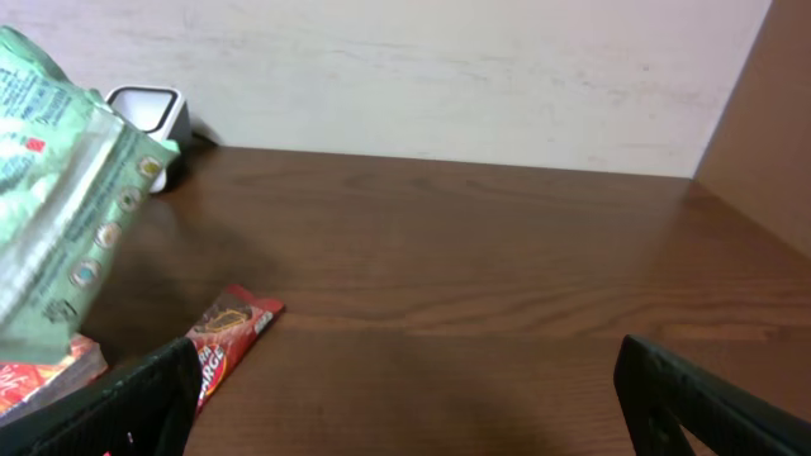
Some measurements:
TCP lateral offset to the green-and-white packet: Left 5.2 inches.
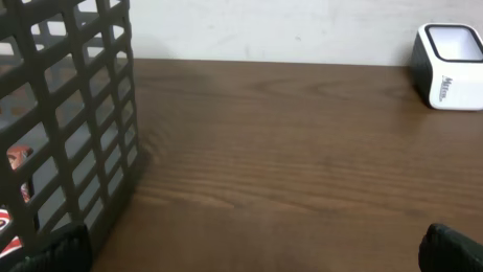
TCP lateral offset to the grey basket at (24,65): Left 4.1 inches.
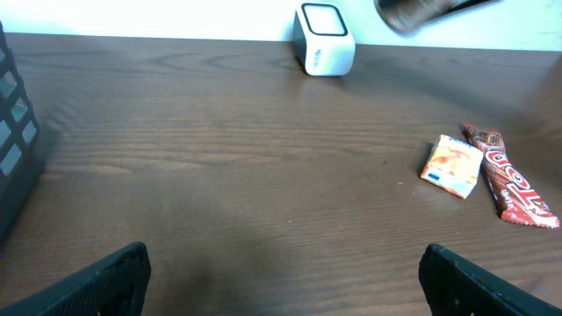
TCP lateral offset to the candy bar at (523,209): Right 10.3 inches.
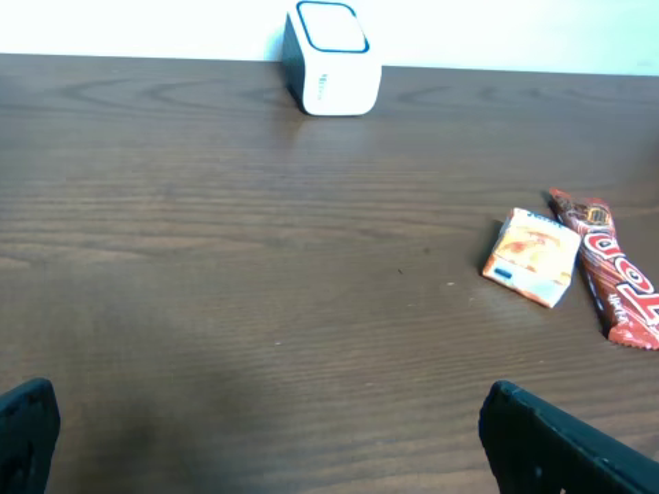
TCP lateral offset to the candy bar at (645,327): Right 10.3 inches.
